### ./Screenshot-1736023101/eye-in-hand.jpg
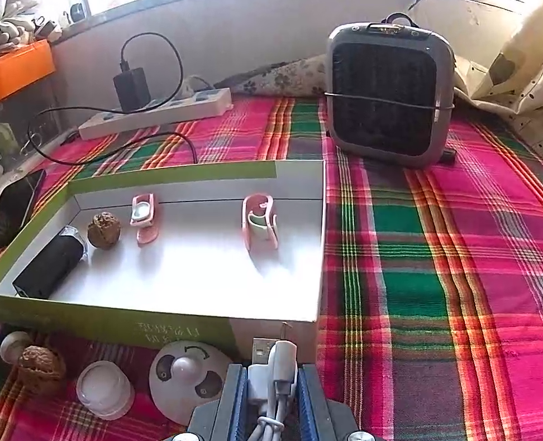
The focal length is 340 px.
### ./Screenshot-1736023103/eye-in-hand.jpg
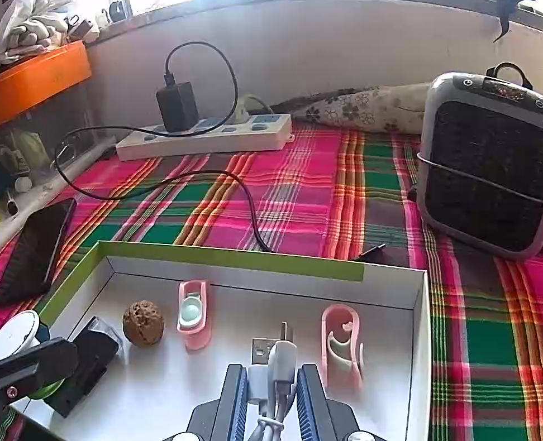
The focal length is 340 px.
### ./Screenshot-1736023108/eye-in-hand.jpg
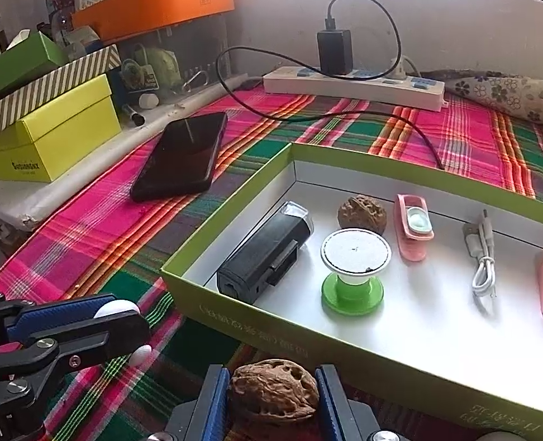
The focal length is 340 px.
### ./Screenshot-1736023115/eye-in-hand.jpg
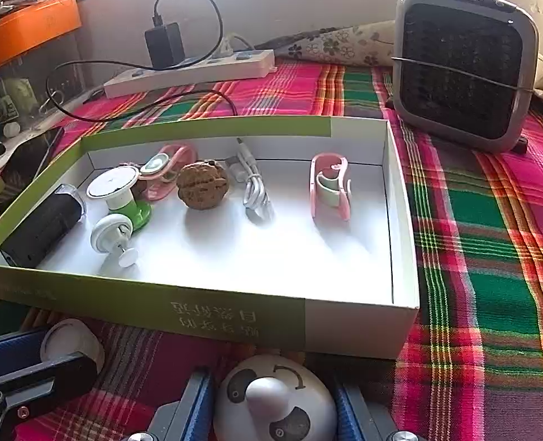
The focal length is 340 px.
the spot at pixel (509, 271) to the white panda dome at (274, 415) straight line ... 0.144 m
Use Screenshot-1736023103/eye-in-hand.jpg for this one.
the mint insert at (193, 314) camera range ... 0.193 m
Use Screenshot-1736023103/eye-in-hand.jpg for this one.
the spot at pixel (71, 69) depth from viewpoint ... 0.474 m
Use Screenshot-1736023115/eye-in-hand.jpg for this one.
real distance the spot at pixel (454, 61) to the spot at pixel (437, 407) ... 0.238 m
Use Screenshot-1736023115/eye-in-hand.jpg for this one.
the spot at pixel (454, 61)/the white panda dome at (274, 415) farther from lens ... the spot at pixel (454, 61)
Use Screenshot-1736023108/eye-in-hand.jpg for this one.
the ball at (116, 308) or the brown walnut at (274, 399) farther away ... the ball
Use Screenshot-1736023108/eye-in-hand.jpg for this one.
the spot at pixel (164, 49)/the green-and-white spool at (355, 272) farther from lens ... the spot at pixel (164, 49)
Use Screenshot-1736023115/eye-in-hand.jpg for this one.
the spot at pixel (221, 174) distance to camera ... 0.196 m
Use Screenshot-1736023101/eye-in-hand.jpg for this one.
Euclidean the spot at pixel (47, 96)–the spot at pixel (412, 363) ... 0.753 m
